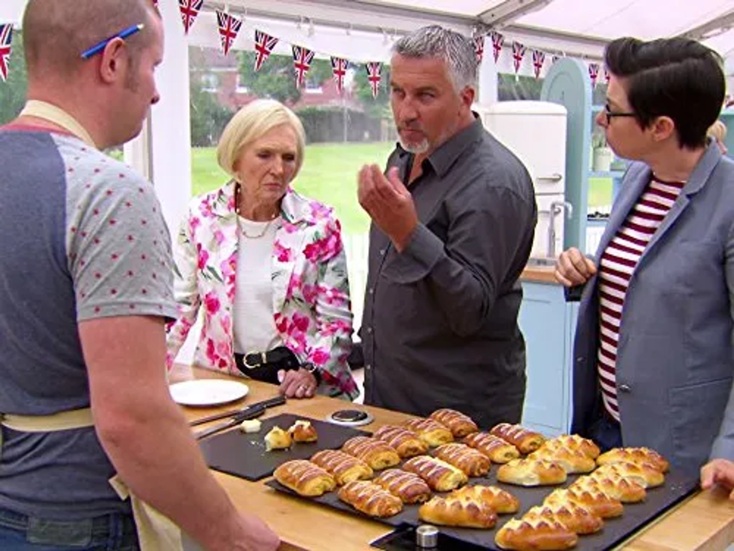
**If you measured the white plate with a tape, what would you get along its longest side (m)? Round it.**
0.2

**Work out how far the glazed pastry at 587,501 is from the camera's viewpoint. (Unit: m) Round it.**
2.7

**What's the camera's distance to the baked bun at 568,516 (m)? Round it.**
2.6

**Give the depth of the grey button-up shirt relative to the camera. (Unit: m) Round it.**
3.2

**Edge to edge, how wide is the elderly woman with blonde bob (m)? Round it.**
0.5

